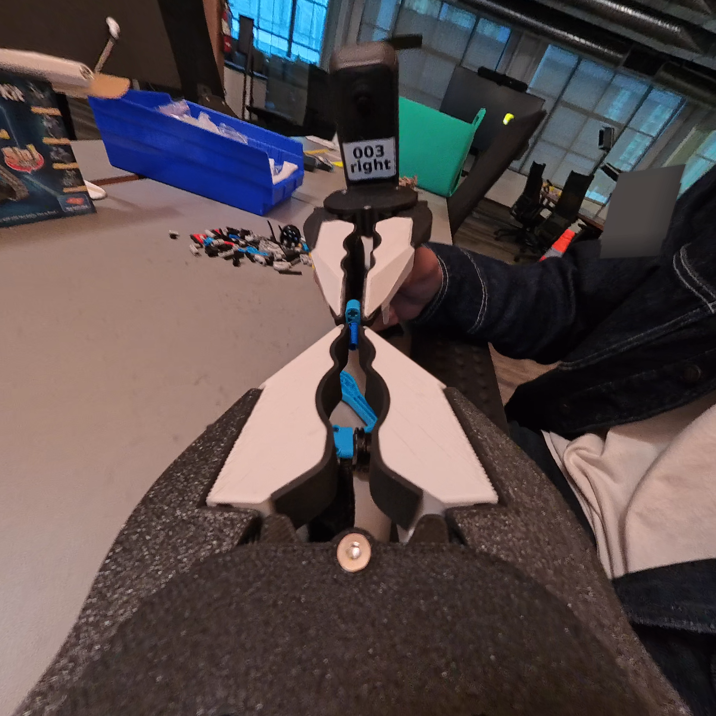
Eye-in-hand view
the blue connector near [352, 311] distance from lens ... 15.5 cm.
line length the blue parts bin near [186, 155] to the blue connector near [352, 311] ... 52.2 cm.
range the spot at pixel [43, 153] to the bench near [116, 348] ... 26.9 cm.
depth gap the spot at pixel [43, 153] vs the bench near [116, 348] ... 8.2 cm.
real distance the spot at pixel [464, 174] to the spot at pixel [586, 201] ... 230.5 cm.
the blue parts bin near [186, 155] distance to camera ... 48.2 cm.
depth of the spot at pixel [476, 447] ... 7.6 cm.
